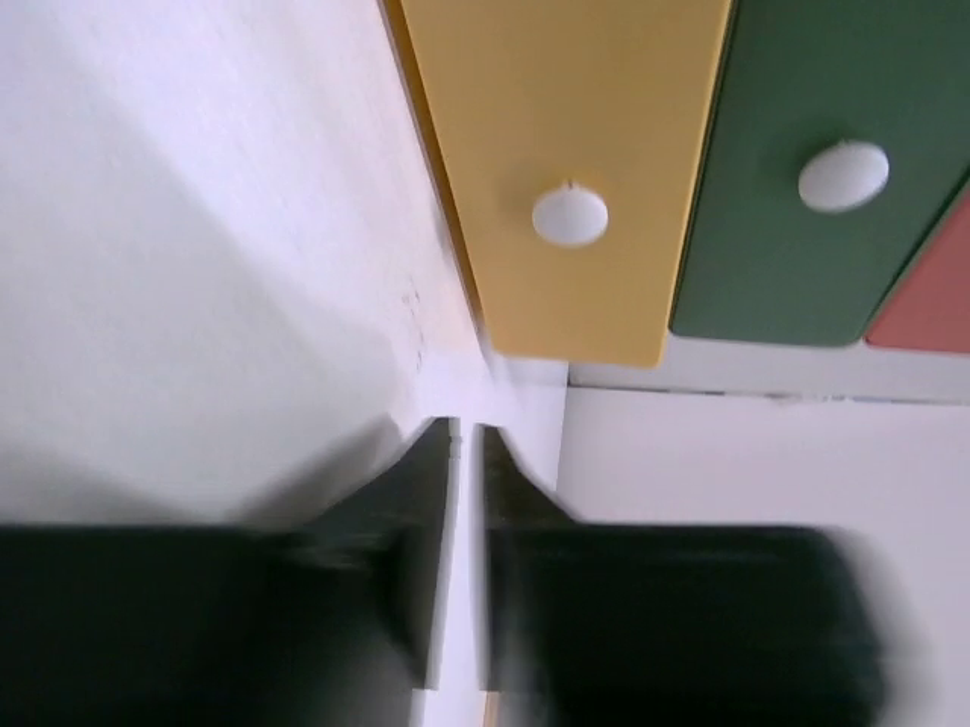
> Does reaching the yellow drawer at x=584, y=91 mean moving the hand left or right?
For alignment with the yellow drawer at x=584, y=91, the direction of travel is right.
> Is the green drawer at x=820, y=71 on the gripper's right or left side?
Compared with the jaws, the green drawer at x=820, y=71 is off to the right.
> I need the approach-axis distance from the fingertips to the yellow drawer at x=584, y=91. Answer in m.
Along where the gripper points, the separation between its tips and the yellow drawer at x=584, y=91 is 0.064 m.
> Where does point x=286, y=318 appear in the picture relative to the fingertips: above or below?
In the picture, point x=286, y=318 is above the fingertips.
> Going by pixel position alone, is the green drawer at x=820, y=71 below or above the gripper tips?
The green drawer at x=820, y=71 appears above the gripper tips in the image.
